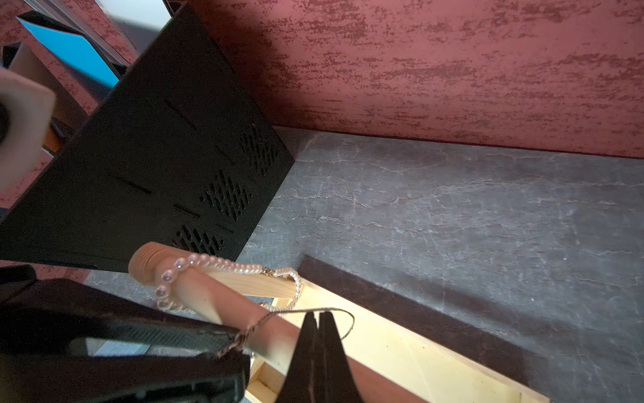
Measured in 3D, the distance from the surface at (333, 25) to the surface at (509, 79) is two hundred eighteen millimetres.
When the surface at (509, 79) and the surface at (122, 150) are compared by camera distance, the farther is the surface at (509, 79).
Compared with the surface at (88, 149), the surface at (572, 354) is farther from the lens by fifty-four millimetres.
Of the surface at (333, 25) and the surface at (415, 99), the one sitting further away is the surface at (415, 99).
The image puts the surface at (180, 284) at a depth of one hundred twenty-four millimetres.
The real-world distance between the surface at (415, 99) and the surface at (122, 150) is approximately three hundred sixty-one millimetres.
The real-world distance between the surface at (180, 284) and the surface at (572, 354) is approximately three hundred eighty-five millimetres.
